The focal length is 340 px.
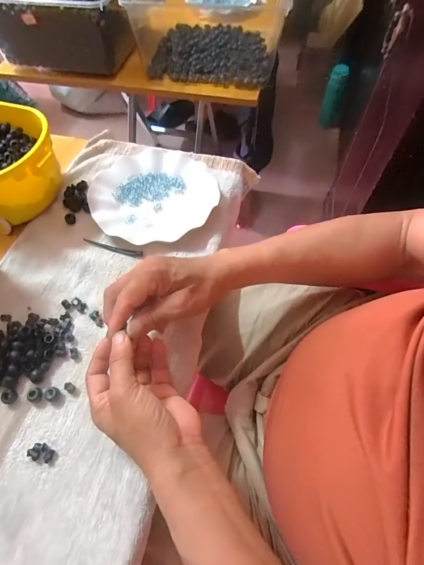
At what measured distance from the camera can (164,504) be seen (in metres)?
0.256

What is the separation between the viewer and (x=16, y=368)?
0.363 metres

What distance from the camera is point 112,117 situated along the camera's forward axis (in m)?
1.465

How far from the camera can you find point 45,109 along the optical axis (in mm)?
1493

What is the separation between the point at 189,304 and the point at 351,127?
4.704 feet

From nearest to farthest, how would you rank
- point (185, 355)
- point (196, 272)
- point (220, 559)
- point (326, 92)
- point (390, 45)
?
point (220, 559)
point (196, 272)
point (185, 355)
point (390, 45)
point (326, 92)

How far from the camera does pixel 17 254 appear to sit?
0.455 meters

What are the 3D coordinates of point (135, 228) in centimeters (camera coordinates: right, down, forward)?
(-11.0, -7.8, 47.3)

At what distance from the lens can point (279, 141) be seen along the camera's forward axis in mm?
1540

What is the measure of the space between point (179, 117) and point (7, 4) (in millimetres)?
882

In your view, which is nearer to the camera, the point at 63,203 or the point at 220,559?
the point at 220,559

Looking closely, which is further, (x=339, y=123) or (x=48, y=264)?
(x=339, y=123)

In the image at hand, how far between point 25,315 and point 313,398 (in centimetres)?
34.5

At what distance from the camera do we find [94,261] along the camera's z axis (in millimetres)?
445

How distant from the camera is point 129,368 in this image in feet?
0.957

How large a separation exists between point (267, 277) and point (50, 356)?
0.265 meters

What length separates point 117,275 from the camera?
441 millimetres

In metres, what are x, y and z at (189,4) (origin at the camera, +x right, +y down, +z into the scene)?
(-0.062, -0.743, 0.895)

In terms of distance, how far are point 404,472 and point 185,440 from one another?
6.28 inches

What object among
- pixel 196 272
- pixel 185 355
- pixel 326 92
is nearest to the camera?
pixel 196 272

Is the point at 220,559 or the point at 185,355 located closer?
the point at 220,559

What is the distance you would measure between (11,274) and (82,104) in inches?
51.07

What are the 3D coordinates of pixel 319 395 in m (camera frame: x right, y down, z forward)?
(0.091, 0.097, 0.296)
